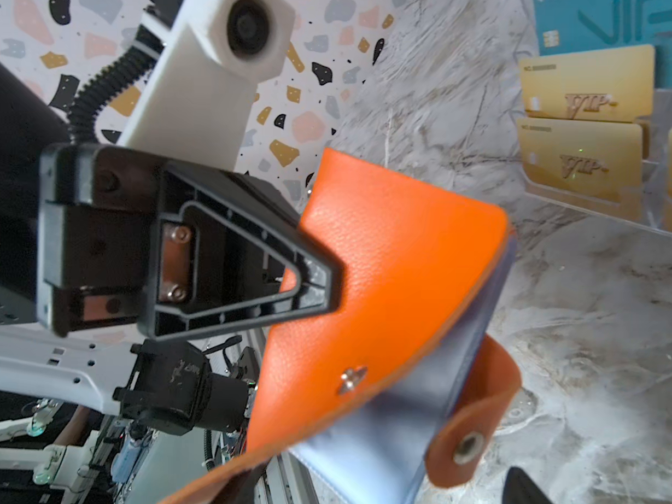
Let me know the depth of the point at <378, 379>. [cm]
Around 9.6cm.
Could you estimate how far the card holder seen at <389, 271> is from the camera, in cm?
Close to 10.5cm.
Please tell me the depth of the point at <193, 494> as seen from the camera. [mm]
It's roughly 83mm from the lens.
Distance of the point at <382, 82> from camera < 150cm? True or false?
True
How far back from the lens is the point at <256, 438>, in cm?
It's 12.5cm away.
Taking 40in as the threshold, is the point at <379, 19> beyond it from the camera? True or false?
False
